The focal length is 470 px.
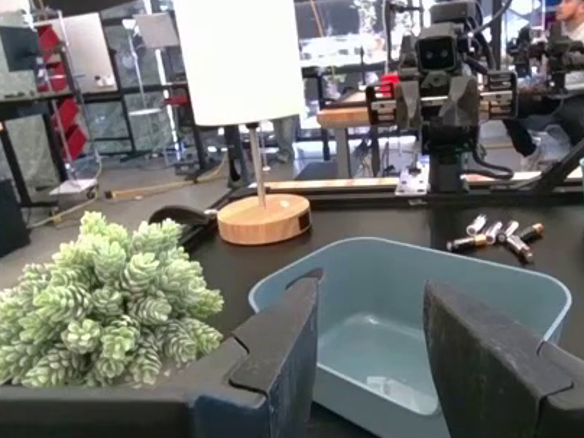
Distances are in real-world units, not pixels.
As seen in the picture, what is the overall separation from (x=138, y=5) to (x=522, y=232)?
3735mm

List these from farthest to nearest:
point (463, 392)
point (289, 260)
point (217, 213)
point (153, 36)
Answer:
point (153, 36) > point (217, 213) > point (289, 260) > point (463, 392)

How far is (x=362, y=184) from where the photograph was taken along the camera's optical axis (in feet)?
2.493

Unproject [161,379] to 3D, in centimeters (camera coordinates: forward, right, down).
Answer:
(31.2, -8.5, 10.5)

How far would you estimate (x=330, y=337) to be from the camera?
384mm

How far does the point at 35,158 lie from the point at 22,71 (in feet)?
2.176

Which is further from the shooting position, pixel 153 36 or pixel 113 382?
pixel 153 36

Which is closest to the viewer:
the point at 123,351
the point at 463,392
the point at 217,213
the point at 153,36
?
the point at 463,392

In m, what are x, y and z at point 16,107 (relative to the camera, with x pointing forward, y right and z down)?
(3.202, -1.791, -0.727)

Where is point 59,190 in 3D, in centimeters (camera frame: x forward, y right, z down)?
(362.2, -171.5, -21.4)

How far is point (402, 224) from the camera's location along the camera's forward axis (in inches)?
24.31

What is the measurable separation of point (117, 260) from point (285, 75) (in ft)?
1.253

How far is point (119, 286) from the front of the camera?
0.293m

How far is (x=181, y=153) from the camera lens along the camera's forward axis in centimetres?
410.5

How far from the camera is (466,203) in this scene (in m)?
0.655

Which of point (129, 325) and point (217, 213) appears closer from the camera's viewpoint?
point (129, 325)

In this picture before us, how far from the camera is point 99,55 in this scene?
3.511m

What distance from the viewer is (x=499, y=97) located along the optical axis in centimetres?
55.5

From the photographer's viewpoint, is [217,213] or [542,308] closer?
[542,308]

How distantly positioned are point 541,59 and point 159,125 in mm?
2979

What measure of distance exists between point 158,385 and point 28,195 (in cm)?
367.3

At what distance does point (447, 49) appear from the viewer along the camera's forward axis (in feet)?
1.719

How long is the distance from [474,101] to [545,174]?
175mm
